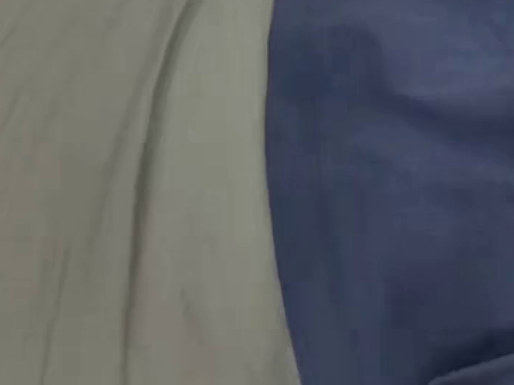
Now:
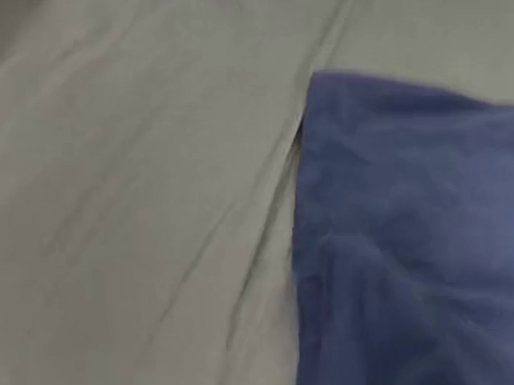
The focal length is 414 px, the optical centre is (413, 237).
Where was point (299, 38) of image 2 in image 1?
out of view
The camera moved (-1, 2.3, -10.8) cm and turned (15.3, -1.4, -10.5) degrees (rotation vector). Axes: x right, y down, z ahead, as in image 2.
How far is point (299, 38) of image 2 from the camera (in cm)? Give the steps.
Same point in image 1: out of view, so can't triangulate
Depth by eye ≈ 32.4 cm
